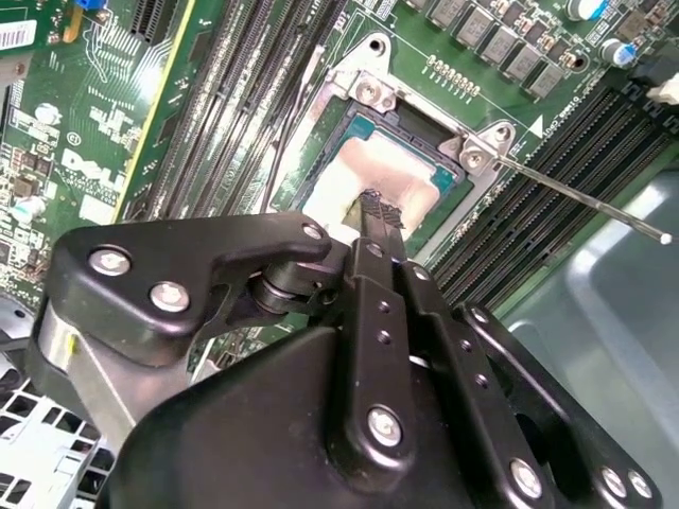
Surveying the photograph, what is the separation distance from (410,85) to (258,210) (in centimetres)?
7.6

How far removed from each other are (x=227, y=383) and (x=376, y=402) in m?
0.023

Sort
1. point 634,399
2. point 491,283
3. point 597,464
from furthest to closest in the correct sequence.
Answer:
point 491,283 > point 634,399 > point 597,464

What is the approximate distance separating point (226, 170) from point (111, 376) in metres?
0.112

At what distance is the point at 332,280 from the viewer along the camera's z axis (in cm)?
11.3

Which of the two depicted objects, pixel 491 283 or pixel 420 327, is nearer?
pixel 420 327

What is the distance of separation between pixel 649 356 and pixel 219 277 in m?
0.142

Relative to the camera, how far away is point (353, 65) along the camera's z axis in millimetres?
143

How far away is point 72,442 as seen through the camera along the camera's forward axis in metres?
0.233

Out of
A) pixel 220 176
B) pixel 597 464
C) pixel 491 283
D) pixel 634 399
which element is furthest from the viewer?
pixel 491 283

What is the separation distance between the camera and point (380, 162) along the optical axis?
6.11 inches

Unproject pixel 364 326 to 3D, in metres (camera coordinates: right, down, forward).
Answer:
(0.005, 0.014, 0.083)

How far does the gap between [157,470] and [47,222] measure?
0.575 feet

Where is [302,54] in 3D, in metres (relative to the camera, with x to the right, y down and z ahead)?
(-0.012, -0.067, 0.142)

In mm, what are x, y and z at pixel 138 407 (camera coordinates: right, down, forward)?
(-30, 23, 63)

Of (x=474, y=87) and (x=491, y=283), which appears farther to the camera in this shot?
(x=491, y=283)

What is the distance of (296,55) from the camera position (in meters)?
0.142

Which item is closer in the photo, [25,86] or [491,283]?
[25,86]

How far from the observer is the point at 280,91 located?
0.487 feet

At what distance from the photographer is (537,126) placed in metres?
0.154

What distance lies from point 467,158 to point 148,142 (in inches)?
4.32

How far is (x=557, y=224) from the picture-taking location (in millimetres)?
174

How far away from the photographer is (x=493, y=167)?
160mm
